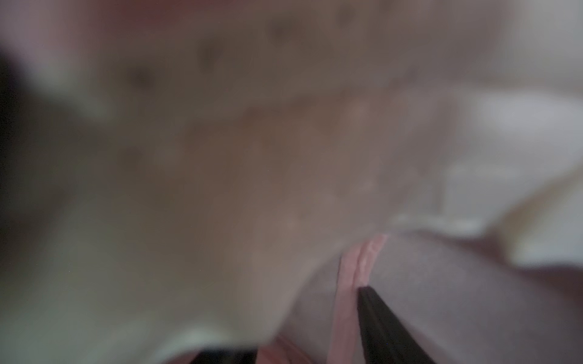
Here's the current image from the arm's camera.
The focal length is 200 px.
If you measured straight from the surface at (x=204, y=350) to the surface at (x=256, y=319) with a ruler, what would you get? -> Roughly 5.7 inches in a straight line.
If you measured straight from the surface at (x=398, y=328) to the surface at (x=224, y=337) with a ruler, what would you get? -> Roughly 2.2 inches in a straight line.
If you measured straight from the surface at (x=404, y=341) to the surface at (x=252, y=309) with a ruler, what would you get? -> Roughly 2.4 inches in a straight line.
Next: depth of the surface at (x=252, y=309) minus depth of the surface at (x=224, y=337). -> The gap is 1.0 inches.
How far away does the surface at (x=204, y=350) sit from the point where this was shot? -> It's roughly 2.5 inches from the lens.
